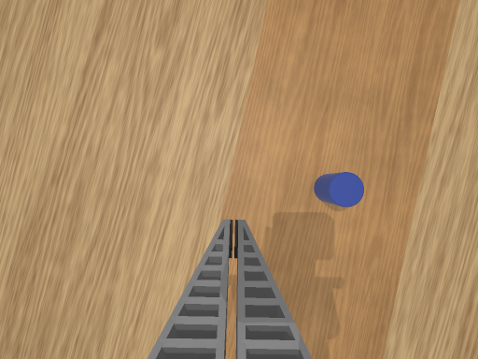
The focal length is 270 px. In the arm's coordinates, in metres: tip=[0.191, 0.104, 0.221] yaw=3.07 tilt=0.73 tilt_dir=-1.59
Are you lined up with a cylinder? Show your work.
Cylinder: pixel (339, 189)
Where the gripper would land, going straight down: (242, 199)
Error right in the picture: about 0.087 m
Error up in the picture: about 0.015 m
Picture right, in the arm's axes = (cos(yaw), sin(yaw)) = (cos(3.07), sin(3.07)) = (-0.997, 0.072)
Picture up, in the arm's axes = (-sin(yaw), cos(yaw)) = (-0.072, -0.997)
Move = error right * picture right + error up * picture up = 0.087 * (-0.997, 0.072) + 0.015 * (-0.072, -0.997) = (-0.088, -0.009) m
New position = tip + move = (0.191, 0.104) + (-0.088, -0.009) = (0.103, 0.095) m
Distance to move = sqrt((-0.088)^2 + (-0.009)^2) = 0.088 m
Lined up (within 0.02 m)? 0.088 >= 0.02, so no
